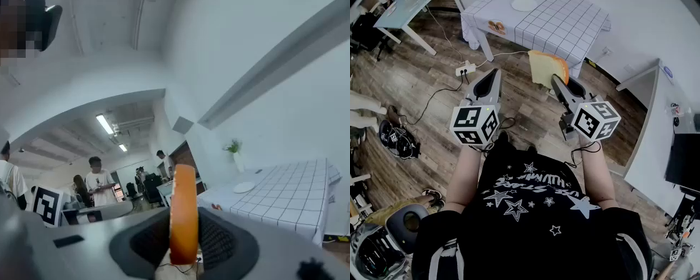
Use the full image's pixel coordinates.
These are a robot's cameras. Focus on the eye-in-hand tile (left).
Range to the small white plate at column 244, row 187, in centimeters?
57.1
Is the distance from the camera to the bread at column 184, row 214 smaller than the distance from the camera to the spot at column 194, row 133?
Yes
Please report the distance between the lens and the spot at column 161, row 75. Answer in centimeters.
160.0
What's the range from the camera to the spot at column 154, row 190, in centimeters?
281.8
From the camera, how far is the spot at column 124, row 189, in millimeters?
5008
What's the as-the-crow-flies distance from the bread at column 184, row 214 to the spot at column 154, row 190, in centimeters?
312.5
